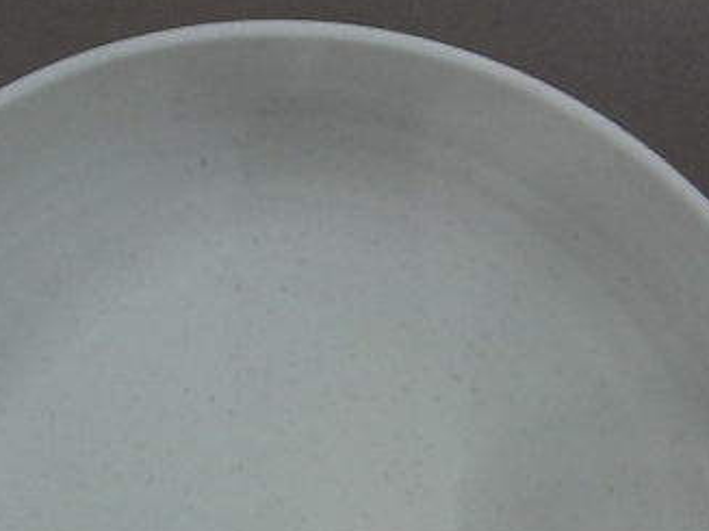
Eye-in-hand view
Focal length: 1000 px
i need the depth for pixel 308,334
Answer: 189 mm
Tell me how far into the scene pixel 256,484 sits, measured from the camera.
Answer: 190 mm
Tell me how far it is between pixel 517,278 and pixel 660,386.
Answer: 32 mm
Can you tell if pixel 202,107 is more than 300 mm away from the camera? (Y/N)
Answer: N
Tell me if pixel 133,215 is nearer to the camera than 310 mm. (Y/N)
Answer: Y
